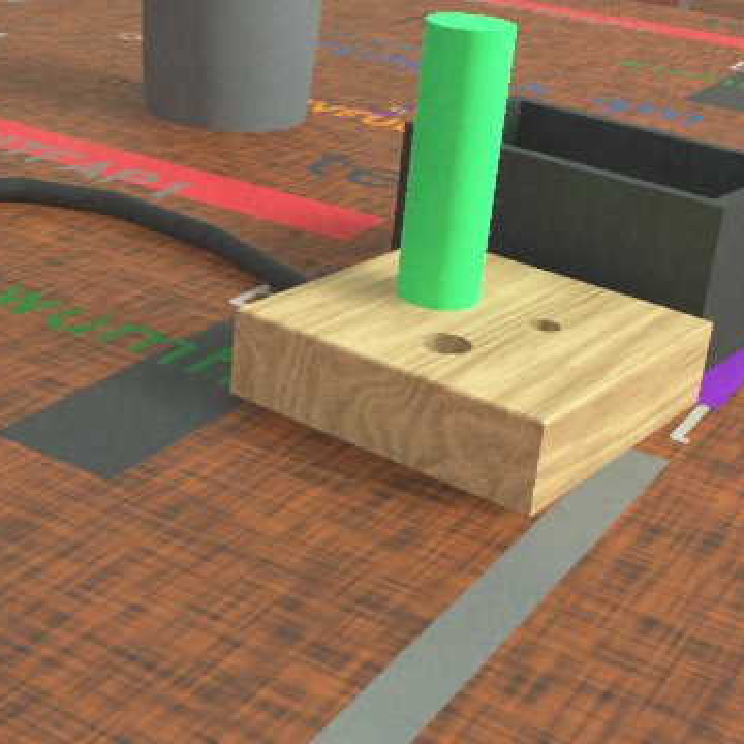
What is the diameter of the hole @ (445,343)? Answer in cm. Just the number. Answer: 1.0
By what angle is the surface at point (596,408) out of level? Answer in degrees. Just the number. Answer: 89
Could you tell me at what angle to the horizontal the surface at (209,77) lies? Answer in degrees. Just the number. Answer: 87
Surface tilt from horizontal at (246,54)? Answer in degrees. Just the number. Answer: 87
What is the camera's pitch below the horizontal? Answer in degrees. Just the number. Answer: 23
